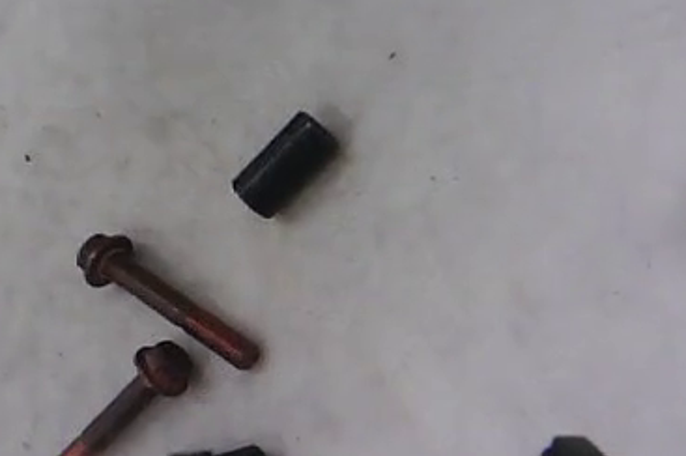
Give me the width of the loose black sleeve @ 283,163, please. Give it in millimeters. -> 18 mm wide.
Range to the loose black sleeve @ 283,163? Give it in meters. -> Close to 0.286 m.
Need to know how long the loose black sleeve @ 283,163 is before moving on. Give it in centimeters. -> My estimate is 3.5 cm.
